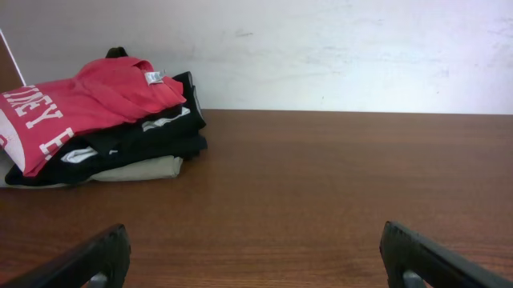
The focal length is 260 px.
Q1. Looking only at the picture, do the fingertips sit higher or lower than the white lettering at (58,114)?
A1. Lower.

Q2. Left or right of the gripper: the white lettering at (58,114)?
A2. Left.

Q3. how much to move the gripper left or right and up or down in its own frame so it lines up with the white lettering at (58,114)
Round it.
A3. Left 27 centimeters and down 5 centimeters.

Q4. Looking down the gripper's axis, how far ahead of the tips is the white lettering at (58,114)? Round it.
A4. 27 centimeters.

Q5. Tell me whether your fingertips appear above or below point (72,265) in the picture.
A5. Above.

